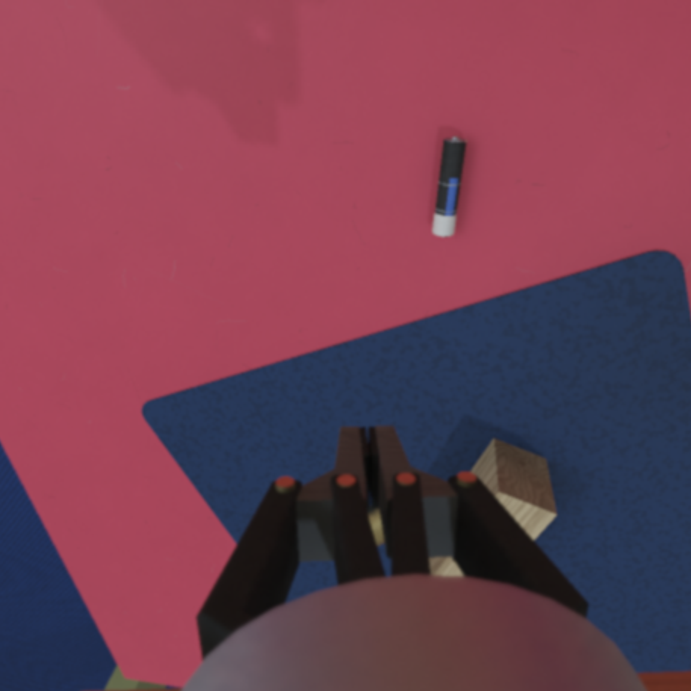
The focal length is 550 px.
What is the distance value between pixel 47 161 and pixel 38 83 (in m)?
0.038

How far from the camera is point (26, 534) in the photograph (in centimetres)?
176.0

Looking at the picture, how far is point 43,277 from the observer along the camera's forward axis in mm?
333

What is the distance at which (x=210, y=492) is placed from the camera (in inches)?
16.09

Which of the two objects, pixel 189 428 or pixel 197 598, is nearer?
pixel 189 428

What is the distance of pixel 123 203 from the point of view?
0.979 feet

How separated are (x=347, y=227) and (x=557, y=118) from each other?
10.8cm

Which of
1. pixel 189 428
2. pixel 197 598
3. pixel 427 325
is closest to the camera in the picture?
pixel 427 325

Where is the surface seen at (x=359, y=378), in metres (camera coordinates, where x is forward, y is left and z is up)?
(0.331, -0.008, -0.020)

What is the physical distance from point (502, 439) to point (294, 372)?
13.5 cm

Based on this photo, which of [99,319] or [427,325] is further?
[99,319]

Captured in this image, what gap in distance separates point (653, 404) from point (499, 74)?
195 mm

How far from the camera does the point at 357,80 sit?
24.7 cm

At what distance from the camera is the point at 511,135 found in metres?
0.248

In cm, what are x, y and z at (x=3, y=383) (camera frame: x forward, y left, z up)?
(38.8, 24.5, -2.7)

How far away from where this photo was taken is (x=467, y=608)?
0.066 metres

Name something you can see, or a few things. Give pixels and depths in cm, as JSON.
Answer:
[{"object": "battery", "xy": [449, 185], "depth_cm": 25.4}]

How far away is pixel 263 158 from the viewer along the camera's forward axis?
10.72 inches
